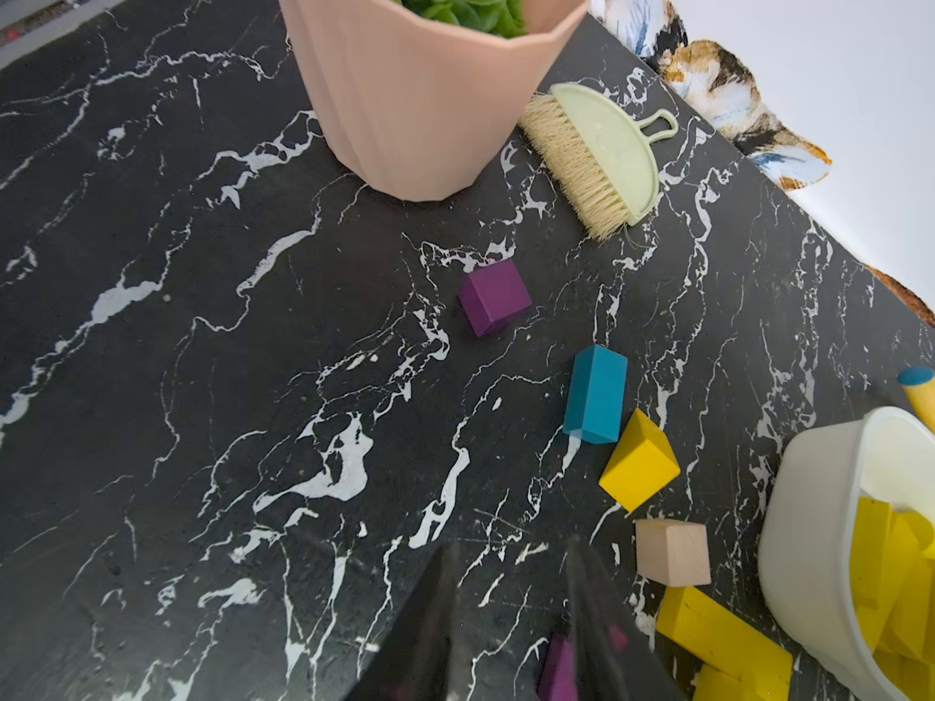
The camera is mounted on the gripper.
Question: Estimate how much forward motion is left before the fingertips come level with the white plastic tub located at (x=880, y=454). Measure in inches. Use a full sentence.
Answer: The forward distance from the fingertips along the gripper's axis to the white plastic tub located at (x=880, y=454) is 6.4 in.

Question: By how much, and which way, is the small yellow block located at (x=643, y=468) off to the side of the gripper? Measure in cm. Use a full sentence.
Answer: For the fingers to line up with the small yellow block located at (x=643, y=468), the hand should shift 7.6 cm right.

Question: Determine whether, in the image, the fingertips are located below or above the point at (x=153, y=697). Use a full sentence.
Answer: The fingertips appear above the point at (x=153, y=697) in the image.

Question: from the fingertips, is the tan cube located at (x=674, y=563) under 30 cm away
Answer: Yes

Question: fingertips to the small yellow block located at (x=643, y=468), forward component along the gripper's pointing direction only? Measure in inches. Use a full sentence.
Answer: The forward offset of the small yellow block located at (x=643, y=468) from the gripper's fingertips along the gripper's axis is 4.5 in.

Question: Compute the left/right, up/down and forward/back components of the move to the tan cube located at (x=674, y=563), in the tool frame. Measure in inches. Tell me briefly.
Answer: Move 3.4 in right, 4.4 in down and 3.1 in forward.

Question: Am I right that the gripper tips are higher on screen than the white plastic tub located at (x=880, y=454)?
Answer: No.

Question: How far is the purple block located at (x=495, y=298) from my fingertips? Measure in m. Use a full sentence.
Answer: The gap between the jaw tips and the purple block located at (x=495, y=298) is about 0.144 m.

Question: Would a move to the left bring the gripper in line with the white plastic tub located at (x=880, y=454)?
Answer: No

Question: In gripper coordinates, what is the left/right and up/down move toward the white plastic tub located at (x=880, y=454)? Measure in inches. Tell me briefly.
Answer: Move 10.7 in right and 4.5 in down.

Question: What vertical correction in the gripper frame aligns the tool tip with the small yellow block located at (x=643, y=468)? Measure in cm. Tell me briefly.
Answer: It's 8.2 cm down.

